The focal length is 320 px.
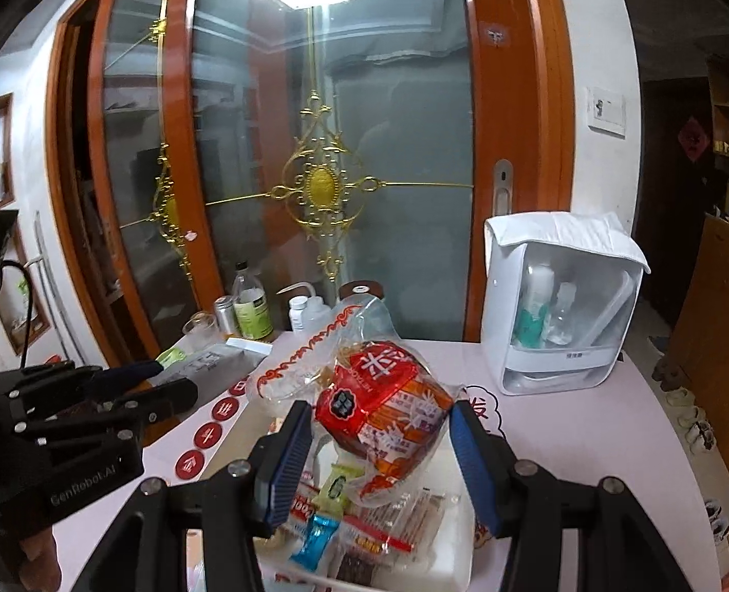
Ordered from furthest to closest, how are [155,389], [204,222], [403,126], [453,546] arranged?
[204,222] → [403,126] → [453,546] → [155,389]

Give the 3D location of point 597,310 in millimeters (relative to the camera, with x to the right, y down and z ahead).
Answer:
(365, 15, 396)

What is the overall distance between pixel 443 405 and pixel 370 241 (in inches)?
21.47

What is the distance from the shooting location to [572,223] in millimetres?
380

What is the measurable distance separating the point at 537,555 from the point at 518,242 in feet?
1.299

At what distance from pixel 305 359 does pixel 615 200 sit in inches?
24.53

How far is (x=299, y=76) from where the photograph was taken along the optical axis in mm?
501

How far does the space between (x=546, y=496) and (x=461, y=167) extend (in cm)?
56.7

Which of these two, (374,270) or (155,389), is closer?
(155,389)

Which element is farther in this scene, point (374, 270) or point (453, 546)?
point (374, 270)

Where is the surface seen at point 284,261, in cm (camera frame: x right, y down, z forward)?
(-18.1, -7.9, 69.2)

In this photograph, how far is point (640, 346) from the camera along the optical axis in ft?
5.152

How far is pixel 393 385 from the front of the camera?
0.108 metres

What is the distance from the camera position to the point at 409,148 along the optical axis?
1.745 ft

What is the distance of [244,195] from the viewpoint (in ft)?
2.088

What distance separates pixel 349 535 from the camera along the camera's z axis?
10.55 inches

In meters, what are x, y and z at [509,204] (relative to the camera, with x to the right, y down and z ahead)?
(0.264, -0.174, 0.519)

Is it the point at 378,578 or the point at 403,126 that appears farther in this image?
the point at 403,126

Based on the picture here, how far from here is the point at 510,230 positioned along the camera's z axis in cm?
39.3

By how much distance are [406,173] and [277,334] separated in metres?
0.457

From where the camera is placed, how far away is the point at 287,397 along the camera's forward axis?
135 mm

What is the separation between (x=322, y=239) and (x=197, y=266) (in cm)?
34.8

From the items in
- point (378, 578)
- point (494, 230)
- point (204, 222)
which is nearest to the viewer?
point (378, 578)
